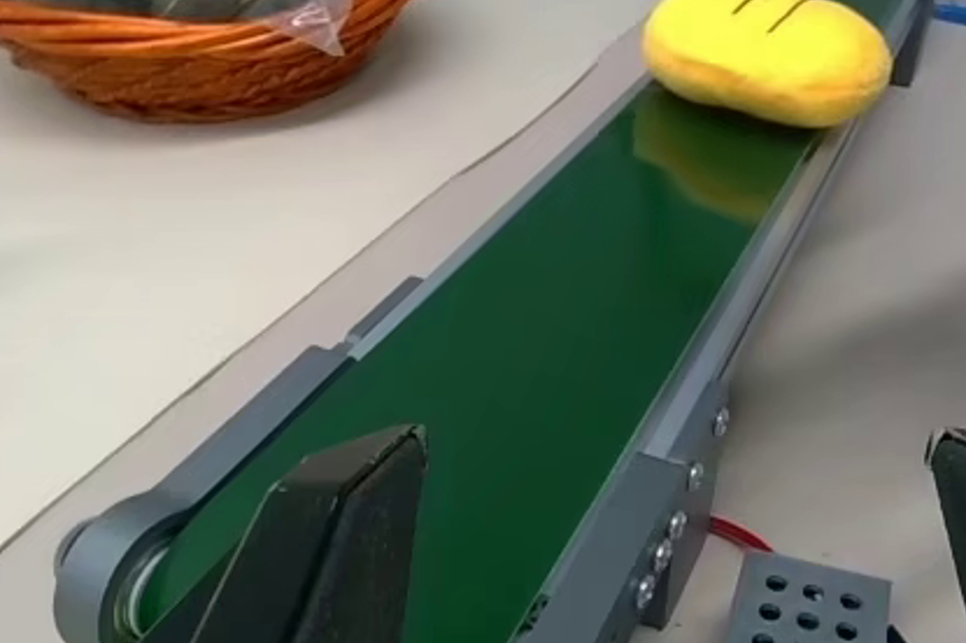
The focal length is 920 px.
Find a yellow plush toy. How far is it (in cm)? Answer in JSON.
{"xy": [766, 50], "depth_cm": 34.9}
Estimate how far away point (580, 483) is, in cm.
20.9
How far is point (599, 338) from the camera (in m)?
0.250
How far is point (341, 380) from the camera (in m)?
0.233
